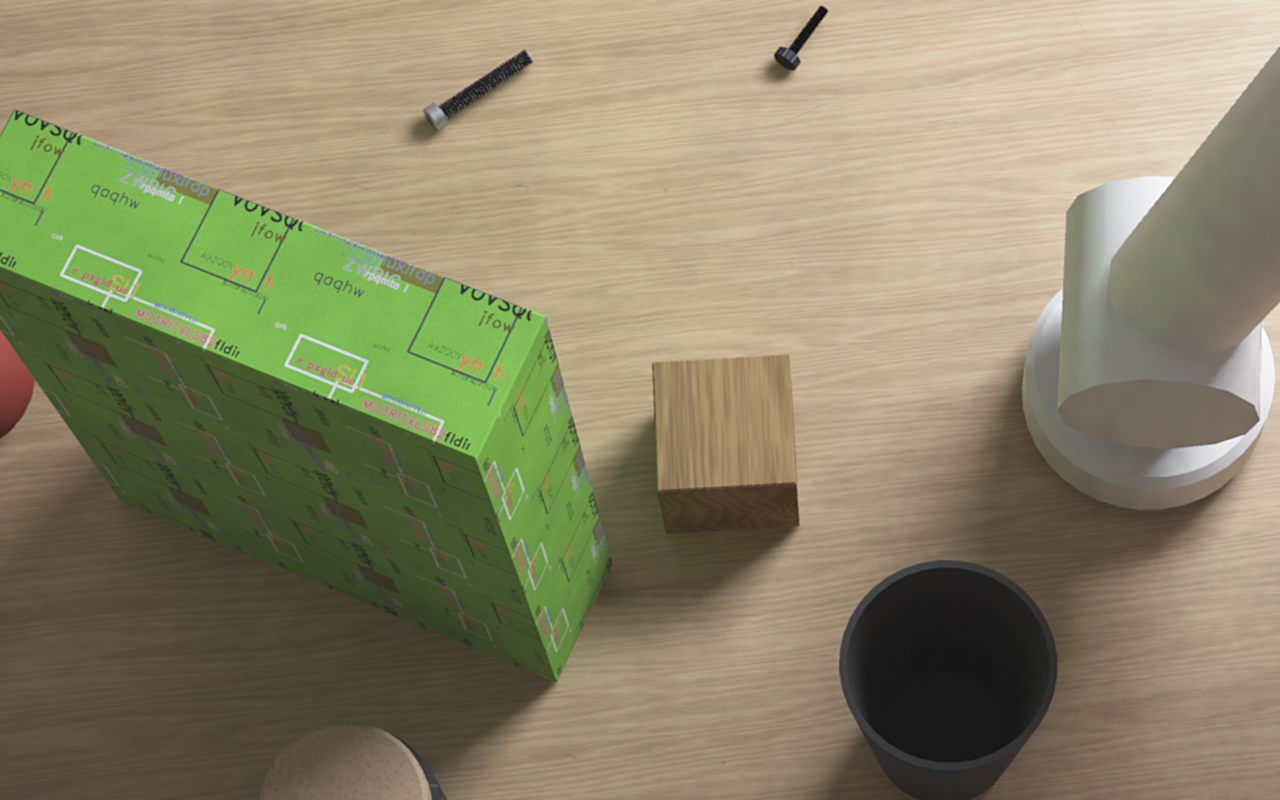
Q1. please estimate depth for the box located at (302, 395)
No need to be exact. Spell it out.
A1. Four feet.

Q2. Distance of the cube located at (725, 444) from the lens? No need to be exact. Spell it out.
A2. Four feet.

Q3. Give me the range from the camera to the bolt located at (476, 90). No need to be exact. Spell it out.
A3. Five feet.

